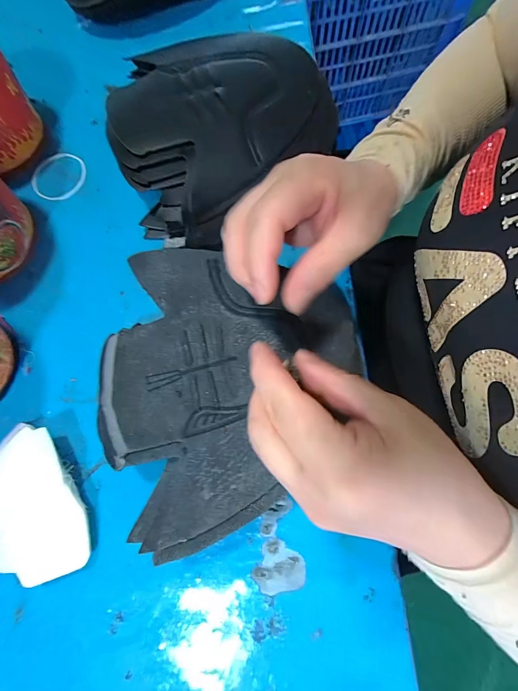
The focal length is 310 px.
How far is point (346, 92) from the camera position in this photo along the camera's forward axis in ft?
2.479

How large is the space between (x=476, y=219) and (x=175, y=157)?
228mm

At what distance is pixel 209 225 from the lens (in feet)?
0.890

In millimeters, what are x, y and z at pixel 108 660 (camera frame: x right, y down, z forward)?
(-102, 214, 213)

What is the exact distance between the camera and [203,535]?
0.626 ft

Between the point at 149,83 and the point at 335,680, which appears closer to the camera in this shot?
the point at 335,680

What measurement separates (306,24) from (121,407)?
482mm

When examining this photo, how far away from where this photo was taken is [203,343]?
231 mm

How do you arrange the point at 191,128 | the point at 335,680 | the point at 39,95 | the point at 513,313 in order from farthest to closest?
the point at 39,95
the point at 191,128
the point at 335,680
the point at 513,313

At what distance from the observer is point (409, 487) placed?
0.421 feet

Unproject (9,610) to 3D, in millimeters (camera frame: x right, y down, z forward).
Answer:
(-176, 187, 221)

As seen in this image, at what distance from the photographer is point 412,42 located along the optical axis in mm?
674

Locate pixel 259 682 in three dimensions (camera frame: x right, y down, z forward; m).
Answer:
(0.001, 0.223, 0.207)

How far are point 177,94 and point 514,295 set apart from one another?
306 millimetres

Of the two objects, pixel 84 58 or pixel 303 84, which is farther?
pixel 84 58

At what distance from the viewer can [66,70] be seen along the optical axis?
35.9cm

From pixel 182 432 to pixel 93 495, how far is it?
0.324 ft

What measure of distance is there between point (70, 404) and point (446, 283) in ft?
0.958

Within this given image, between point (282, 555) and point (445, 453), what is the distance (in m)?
0.148

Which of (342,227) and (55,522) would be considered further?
(55,522)

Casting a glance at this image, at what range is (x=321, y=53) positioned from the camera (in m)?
0.654

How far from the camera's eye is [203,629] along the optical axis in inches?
8.60

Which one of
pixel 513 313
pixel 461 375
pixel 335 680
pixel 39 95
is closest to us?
pixel 513 313
